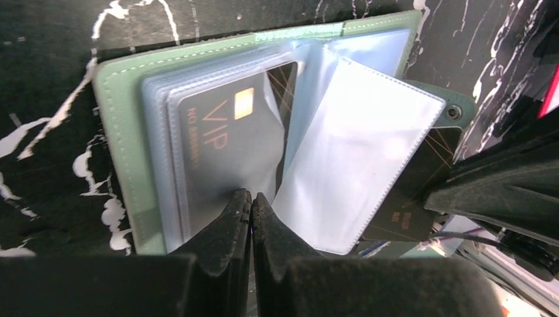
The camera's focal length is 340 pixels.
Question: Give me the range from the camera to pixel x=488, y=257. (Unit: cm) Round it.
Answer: Estimated at 73 cm.

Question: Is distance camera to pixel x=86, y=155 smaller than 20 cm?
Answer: Yes.

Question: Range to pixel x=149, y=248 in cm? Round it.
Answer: The camera is 13 cm from pixel x=149, y=248.

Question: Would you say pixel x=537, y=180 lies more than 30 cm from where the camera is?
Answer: No.

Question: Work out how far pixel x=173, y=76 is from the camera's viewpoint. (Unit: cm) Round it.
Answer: Maybe 10 cm.

